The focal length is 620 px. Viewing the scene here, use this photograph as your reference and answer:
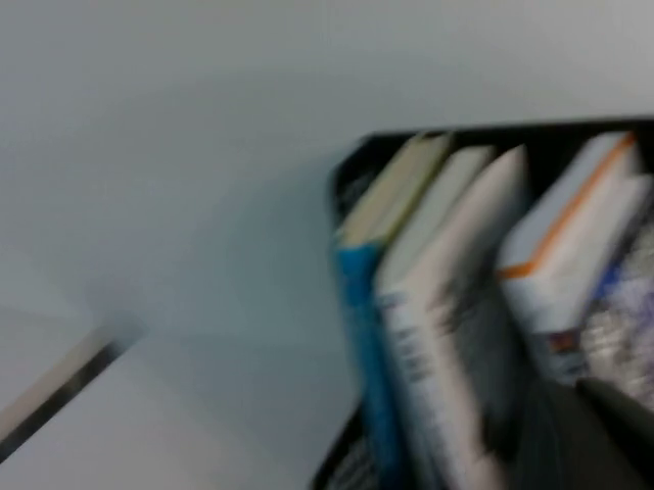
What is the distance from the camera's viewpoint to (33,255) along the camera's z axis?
774 mm

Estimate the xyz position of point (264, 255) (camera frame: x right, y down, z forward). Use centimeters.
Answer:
(-6.2, -0.3, 62.8)

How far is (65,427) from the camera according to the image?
2.109 feet

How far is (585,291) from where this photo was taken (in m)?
0.304

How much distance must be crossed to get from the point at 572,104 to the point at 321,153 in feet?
0.662

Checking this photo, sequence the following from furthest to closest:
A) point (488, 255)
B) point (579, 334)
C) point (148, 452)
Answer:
point (148, 452)
point (488, 255)
point (579, 334)

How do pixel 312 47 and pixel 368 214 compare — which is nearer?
pixel 368 214

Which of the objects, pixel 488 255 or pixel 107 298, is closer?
pixel 488 255

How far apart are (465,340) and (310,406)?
281 millimetres

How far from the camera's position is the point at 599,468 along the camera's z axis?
0.272 ft

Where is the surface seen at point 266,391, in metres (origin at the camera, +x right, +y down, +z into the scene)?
(-0.060, 0.136, 0.633)

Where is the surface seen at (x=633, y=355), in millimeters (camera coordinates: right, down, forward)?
(160, 51, 325)

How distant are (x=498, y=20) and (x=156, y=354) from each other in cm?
51.1

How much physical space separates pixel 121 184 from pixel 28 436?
278 mm

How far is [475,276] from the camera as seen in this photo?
0.369 m

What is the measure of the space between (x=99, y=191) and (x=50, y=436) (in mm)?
257

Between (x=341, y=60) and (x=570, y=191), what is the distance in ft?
0.709

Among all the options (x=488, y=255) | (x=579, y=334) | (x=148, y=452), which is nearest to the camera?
(x=579, y=334)

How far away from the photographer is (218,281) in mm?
673

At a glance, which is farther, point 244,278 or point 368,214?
point 244,278

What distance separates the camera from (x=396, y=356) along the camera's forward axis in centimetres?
34.5

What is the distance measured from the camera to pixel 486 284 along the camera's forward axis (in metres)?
0.380

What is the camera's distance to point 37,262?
78.0 cm
